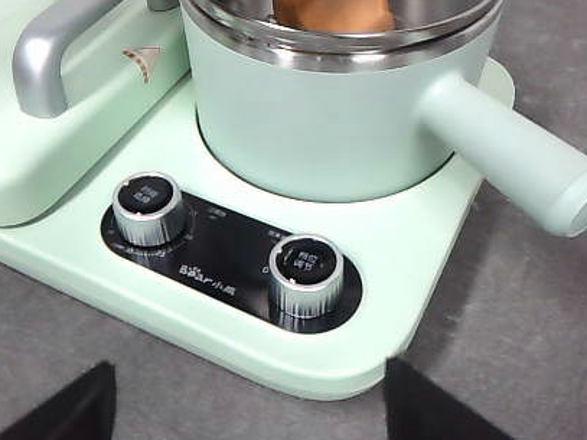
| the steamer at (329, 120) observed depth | 11.5 in |
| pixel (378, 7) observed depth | 12.3 in |
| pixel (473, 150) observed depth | 10.9 in |
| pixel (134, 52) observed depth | 14.1 in |
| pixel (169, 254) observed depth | 12.0 in |
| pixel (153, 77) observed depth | 14.4 in |
